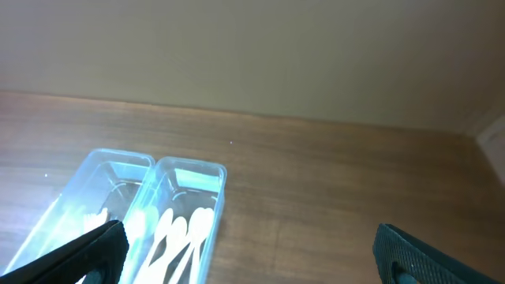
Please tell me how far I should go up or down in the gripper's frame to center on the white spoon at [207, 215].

Down by 25.2 cm.

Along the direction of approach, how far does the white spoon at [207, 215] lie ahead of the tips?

30.2 cm.

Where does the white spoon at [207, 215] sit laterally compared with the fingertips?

Left by 8.1 cm.

